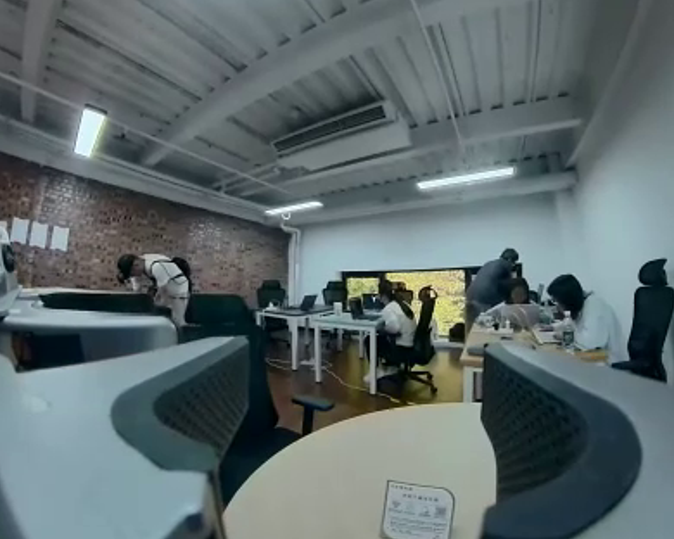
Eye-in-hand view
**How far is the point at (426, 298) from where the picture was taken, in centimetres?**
260.7 cm

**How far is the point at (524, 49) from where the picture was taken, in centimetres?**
126.4 cm

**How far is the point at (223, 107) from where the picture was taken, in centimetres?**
192.1 cm

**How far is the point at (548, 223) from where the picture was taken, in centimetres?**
317.8 cm

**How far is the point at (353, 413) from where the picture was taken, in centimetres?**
219.9 cm

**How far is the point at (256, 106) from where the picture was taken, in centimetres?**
228.7 cm

